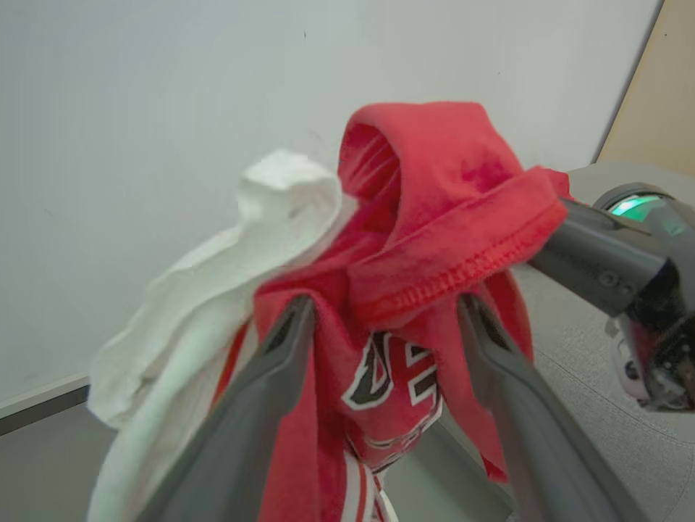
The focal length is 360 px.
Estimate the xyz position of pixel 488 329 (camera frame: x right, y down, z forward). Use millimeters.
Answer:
(36, 18, 88)

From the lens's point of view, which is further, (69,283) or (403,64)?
(403,64)

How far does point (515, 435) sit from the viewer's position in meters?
0.065

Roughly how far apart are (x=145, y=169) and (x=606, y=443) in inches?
27.91

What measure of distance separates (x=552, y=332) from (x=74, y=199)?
678mm

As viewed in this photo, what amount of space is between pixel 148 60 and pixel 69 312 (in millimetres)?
406

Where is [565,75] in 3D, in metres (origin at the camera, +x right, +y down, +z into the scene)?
(0.683, -0.585, 1.059)

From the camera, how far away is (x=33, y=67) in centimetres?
43.9

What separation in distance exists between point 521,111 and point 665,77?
2.237 ft

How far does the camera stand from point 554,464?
5.6 cm

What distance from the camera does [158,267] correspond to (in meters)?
0.640

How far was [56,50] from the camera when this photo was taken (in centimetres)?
44.4

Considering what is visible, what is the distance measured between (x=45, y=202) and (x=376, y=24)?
602 mm

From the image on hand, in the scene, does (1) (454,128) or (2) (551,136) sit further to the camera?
(2) (551,136)

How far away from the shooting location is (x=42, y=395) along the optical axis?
24.29 inches

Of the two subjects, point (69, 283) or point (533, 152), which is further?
point (533, 152)

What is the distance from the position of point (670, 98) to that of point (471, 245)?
1.683 m

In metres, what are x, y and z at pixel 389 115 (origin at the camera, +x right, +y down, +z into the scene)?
(0.013, -0.045, 0.111)

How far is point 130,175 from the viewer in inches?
21.78

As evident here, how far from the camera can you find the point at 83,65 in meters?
0.465

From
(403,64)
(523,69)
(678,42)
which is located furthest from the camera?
(678,42)

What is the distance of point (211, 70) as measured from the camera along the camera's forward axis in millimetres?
547

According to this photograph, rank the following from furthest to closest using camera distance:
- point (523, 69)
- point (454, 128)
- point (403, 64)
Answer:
point (523, 69) > point (403, 64) > point (454, 128)
